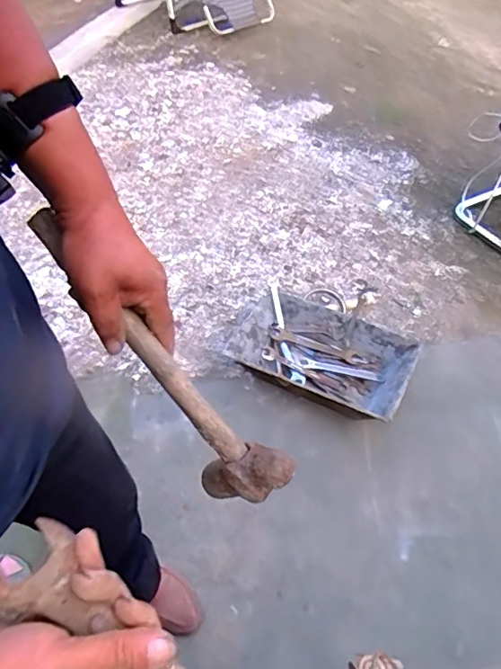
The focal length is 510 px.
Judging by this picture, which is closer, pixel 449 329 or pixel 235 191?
pixel 449 329

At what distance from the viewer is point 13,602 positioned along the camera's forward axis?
0.967ft

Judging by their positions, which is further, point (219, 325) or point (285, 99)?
point (285, 99)

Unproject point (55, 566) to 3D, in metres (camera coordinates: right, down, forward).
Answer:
(-0.116, 0.138, 0.306)

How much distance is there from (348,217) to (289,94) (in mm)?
1082

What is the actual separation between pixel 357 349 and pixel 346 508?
18.78 inches

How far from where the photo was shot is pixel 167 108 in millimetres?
2599

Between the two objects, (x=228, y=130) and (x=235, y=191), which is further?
(x=228, y=130)

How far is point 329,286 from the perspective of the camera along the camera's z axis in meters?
1.72

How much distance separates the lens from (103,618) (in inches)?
11.67

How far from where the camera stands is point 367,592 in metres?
1.11

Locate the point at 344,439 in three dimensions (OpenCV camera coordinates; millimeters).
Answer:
(244, 272, 1337)

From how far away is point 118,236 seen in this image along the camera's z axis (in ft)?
1.35

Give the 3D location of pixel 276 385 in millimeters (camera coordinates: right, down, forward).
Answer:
(72, 143, 1448)

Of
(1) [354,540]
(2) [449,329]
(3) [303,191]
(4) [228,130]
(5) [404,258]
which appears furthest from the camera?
(4) [228,130]

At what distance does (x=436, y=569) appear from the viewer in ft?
3.61

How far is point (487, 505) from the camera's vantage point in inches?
46.13

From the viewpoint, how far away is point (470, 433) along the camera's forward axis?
132.1 centimetres

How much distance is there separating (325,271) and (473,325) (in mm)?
511

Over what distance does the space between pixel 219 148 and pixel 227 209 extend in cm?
46.2

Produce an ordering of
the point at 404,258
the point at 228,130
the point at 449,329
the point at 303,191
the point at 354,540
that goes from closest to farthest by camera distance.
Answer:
1. the point at 354,540
2. the point at 449,329
3. the point at 404,258
4. the point at 303,191
5. the point at 228,130

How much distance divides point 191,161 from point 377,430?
149.7 cm

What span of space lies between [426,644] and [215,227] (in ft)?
4.87
